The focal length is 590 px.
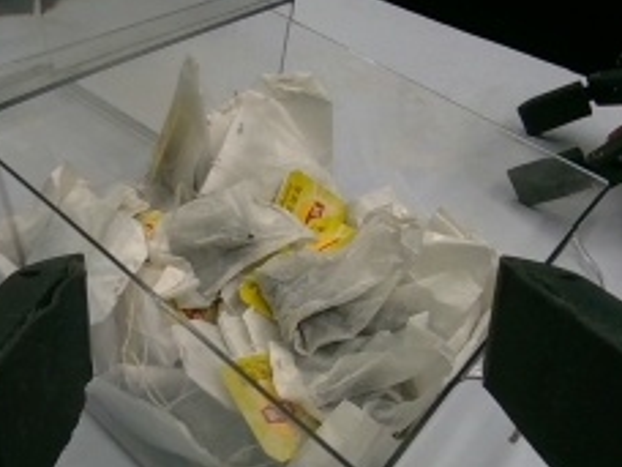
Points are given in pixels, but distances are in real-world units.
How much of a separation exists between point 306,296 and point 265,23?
12.3 cm

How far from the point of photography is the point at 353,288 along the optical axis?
18.6 centimetres

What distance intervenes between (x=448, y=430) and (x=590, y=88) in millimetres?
267

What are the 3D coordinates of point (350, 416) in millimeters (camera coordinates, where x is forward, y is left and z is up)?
(159, -10, -49)

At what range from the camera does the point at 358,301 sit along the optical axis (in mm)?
190

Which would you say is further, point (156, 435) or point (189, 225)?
point (189, 225)

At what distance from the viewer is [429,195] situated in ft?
0.824

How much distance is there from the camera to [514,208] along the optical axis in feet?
0.760

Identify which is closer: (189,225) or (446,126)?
(189,225)

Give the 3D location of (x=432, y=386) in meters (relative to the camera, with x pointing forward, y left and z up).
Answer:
(0.167, -0.033, -0.042)

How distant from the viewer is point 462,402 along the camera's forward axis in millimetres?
251

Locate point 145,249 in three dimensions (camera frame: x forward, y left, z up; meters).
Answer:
(0.183, 0.053, -0.005)

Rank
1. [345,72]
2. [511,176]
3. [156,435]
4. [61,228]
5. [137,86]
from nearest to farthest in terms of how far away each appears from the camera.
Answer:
[61,228] → [156,435] → [511,176] → [345,72] → [137,86]

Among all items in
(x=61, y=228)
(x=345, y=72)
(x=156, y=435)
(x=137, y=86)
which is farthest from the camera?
(x=137, y=86)

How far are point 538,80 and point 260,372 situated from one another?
1.367 ft

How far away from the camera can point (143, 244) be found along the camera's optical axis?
0.184m

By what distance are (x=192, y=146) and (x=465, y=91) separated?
0.294 meters

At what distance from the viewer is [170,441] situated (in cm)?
16.9

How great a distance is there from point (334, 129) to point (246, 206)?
2.87 inches

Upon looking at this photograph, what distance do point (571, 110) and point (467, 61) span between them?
0.120m

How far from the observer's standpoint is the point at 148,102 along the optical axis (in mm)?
278

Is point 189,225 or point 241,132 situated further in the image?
point 241,132

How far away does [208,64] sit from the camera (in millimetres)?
241
